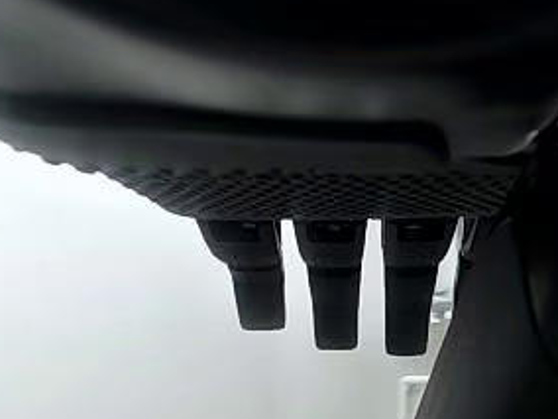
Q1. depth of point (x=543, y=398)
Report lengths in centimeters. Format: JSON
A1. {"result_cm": 5.6}

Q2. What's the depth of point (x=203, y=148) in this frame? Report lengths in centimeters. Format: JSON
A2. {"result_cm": 7.5}

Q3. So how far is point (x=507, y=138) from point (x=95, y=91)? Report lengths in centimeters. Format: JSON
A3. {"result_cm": 4.4}

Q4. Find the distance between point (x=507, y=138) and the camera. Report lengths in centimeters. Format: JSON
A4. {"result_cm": 6.2}

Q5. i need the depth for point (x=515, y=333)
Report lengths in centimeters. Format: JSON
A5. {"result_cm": 6.2}

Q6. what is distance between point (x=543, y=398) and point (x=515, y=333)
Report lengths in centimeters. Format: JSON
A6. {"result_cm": 0.8}

